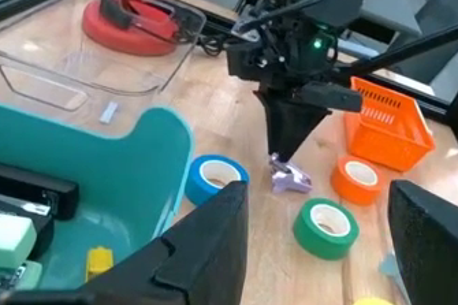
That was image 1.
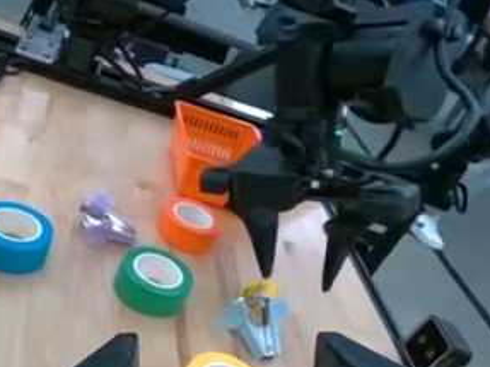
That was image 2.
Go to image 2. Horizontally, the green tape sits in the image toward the left.
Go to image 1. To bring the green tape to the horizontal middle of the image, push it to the left.
